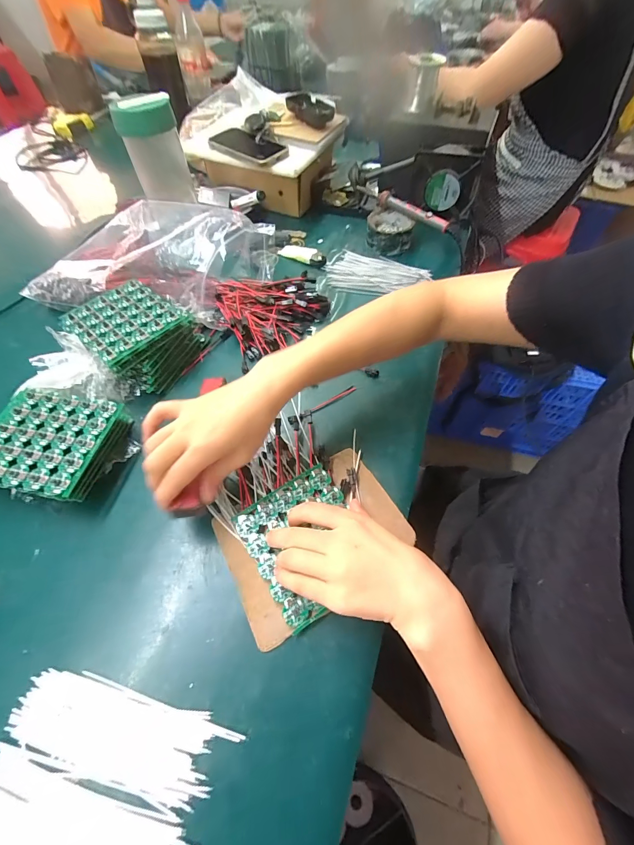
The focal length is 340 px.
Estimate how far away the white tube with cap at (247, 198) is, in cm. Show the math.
Opposite edges: (229, 206), (265, 195)
Physical span ≈ 7.1 cm
Apparent span = sqrt((265 - 229)^2 + (206 - 195)^2) = 38 px
Depth = focal length * physical span / apparent span = 340 * 7.1 / 38 = 63.5 cm
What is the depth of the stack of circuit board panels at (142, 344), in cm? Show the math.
Opposite edges: (98, 294), (182, 376)
Physical span ≈ 15.6 cm
Apparent span = sqrt((182 - 98)^2 + (376 - 294)^2) = 117 px
Depth = focal length * physical span / apparent span = 340 * 15.6 / 117 = 45.3 cm
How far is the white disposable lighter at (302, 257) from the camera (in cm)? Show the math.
Opposite edges: (278, 250), (326, 261)
Physical span ≈ 8.8 cm
Apparent span = sqrt((326 - 278)^2 + (261 - 250)^2) = 49 px
Depth = focal length * physical span / apparent span = 340 * 8.8 / 49 = 61.1 cm
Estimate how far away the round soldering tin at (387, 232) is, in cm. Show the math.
Opposite edges: (389, 210), (389, 257)
Physical span ≈ 8.6 cm
Apparent span = 257 - 210 = 47 px
Depth = focal length * physical span / apparent span = 340 * 8.6 / 47 = 62.2 cm
